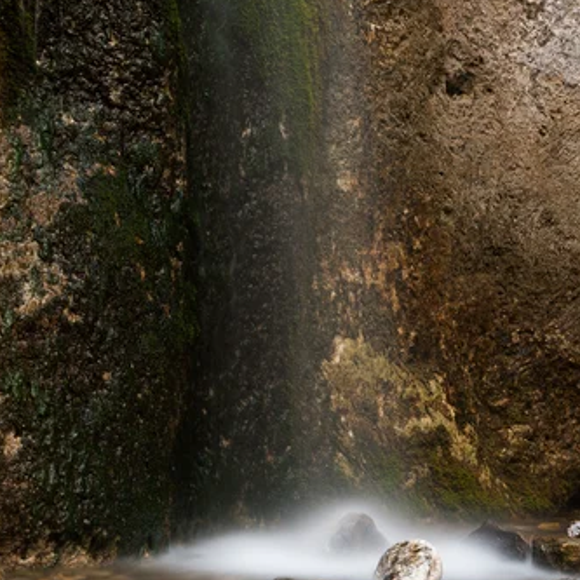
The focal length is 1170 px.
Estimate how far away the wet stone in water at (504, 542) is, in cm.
435.9
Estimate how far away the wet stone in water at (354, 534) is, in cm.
442.6
